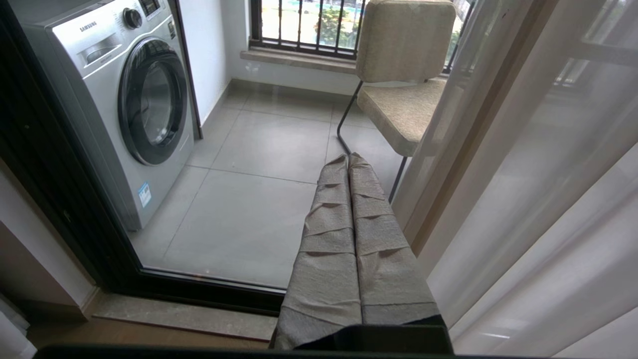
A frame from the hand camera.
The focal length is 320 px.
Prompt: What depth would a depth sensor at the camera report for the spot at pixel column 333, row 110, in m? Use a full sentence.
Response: The distance between the lens and the spot at pixel column 333, row 110 is 2.03 m.

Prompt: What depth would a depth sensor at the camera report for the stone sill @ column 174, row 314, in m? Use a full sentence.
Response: The distance between the lens and the stone sill @ column 174, row 314 is 1.07 m.

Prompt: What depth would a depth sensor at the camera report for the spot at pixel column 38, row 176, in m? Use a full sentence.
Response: The distance between the lens and the spot at pixel column 38, row 176 is 0.76 m.

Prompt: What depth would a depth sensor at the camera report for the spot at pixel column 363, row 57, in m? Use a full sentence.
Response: The distance between the lens and the spot at pixel column 363, row 57 is 1.55 m.

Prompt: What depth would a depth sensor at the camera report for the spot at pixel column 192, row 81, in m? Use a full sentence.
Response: The distance between the lens and the spot at pixel column 192, row 81 is 1.50 m.

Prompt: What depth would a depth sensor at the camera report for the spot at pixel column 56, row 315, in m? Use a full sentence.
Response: The distance between the lens and the spot at pixel column 56, row 315 is 1.02 m.

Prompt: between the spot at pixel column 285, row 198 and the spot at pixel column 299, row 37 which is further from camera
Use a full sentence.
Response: Of the spot at pixel column 285, row 198 and the spot at pixel column 299, row 37, the one sitting further away is the spot at pixel column 299, row 37.

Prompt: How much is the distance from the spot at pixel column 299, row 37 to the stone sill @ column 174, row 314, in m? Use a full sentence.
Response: The direct distance between the spot at pixel column 299, row 37 and the stone sill @ column 174, row 314 works out to 1.67 m.

